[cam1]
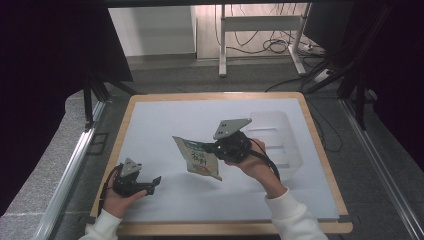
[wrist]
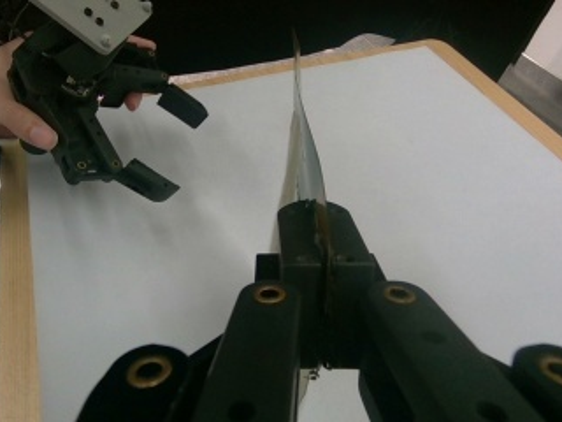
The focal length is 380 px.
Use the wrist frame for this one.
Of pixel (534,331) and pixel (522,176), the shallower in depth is pixel (534,331).
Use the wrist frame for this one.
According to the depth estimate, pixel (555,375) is 5.5 centimeters from the camera.
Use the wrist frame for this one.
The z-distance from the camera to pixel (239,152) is 37.0 centimeters.
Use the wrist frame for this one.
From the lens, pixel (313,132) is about 39.5 centimeters away.
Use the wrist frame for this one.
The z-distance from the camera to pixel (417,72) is 47.3 centimeters.
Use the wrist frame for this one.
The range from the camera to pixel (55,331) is 25.8 centimeters.
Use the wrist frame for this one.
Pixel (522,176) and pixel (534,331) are 16.3 centimeters apart.
